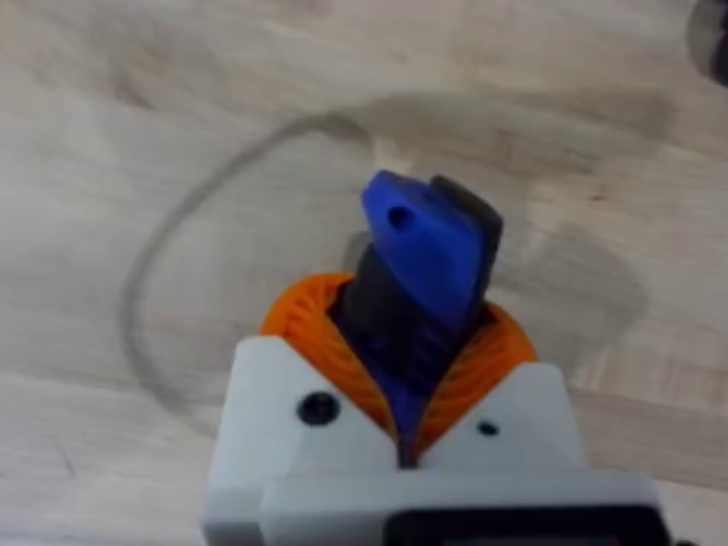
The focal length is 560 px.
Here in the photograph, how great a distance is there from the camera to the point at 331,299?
0.181 meters

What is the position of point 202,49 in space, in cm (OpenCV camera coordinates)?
(-7.4, -10.3, 25.8)

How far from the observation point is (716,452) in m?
0.317

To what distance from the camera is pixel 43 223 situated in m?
0.270

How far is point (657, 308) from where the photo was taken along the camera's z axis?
297 mm

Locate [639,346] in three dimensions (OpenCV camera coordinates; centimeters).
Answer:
(15.3, 4.1, 30.0)

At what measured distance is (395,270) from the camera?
17.1cm

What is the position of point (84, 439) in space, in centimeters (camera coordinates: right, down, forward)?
(-14.2, 8.5, 29.3)

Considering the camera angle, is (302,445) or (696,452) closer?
(302,445)

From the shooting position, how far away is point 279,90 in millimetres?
263

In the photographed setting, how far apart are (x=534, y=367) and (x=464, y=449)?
0.039m

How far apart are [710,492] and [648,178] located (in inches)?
7.67

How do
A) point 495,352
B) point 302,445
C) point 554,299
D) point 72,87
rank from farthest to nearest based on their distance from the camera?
1. point 554,299
2. point 72,87
3. point 495,352
4. point 302,445

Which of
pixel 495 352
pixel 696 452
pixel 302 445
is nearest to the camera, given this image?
pixel 302 445

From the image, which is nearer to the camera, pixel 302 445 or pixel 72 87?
pixel 302 445

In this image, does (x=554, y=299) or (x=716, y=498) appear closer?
(x=554, y=299)

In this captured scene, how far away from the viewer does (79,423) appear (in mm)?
291

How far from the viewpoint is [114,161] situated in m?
0.266

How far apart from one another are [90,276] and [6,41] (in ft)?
0.360

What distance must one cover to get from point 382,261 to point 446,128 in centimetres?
12.5

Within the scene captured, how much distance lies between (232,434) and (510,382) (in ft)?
0.250

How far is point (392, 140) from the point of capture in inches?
10.65

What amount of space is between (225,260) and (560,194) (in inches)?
6.81
